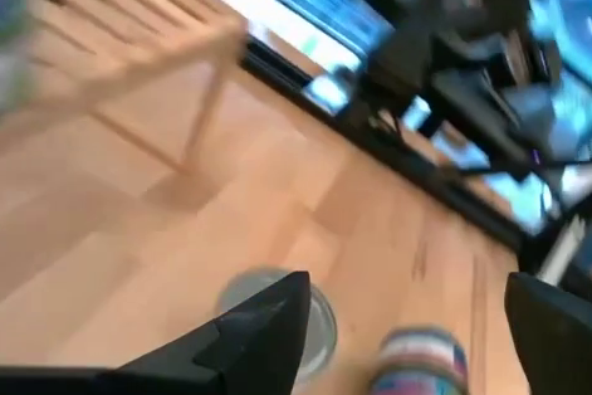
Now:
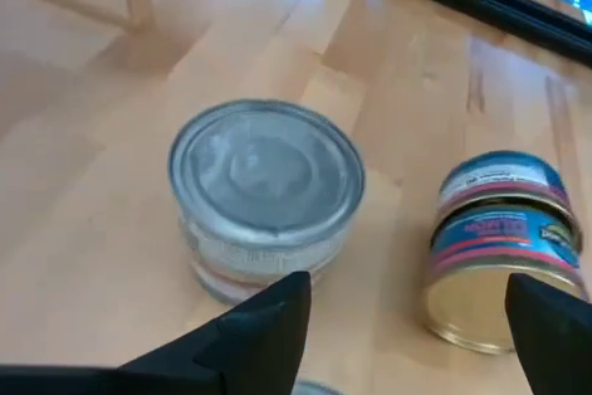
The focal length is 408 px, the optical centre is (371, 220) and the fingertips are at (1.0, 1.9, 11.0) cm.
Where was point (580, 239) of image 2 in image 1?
out of view
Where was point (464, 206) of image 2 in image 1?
[396, 367]
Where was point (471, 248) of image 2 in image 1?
out of view
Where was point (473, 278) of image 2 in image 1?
out of view
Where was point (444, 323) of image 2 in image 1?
out of view
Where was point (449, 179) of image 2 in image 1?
[389, 338]
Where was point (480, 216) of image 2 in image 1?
[406, 377]
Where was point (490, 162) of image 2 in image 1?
[418, 337]
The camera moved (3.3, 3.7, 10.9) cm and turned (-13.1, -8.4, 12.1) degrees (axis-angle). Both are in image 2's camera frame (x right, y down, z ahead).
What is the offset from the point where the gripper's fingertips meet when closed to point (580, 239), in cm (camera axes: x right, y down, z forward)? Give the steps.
Match in image 1: out of view, so can't triangulate
Estimated depth ≈ 21.4 cm
Right of the camera = (x - centre x) · depth / focal length = (580 - 371) · 21.4 / 408 = 11.0 cm
Down from the camera = (y - centre y) · depth / focal length = (239 - 220) · 21.4 / 408 = 1.0 cm
Offset = (right, down, depth) - fingertips = (11.0, 1.0, 21.4) - (1.0, 1.9, 11.0) = (10.0, -0.9, 10.4) cm
Would the fingertips close on that exact spot? no
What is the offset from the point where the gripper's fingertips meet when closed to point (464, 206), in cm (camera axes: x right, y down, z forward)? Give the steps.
Match in image 1: (396, 367)
Lens distortion: small
Without the rotation = (396, 367) rotated by (13.1, 8.4, -12.1) degrees = (474, 256)
Shift in y = 256 - 206 = 50 px
Pixels from centre = 256 - 220 = 36 px
Depth = (focal length · move down - pixels from centre · move ahead) / shift = (408 · 3.7 - 36 · 10.9) / 50 = (1509.6 - 392.4) / 50 = 1117.2 / 50 = 22.3 cm
Right of the camera = (x - centre x) · depth / focal length = (464 - 371) · 22.3 / 408 = 5.1 cm
Down from the camera = (y - centre y) · depth / focal length = (206 - 220) · 22.3 / 408 = -0.8 cm
Offset = (right, down, depth) - fingertips = (5.1, -0.8, 22.3) - (1.0, 1.9, 11.0) = (4.1, -2.7, 11.3) cm
Would the fingertips close on that exact spot? no
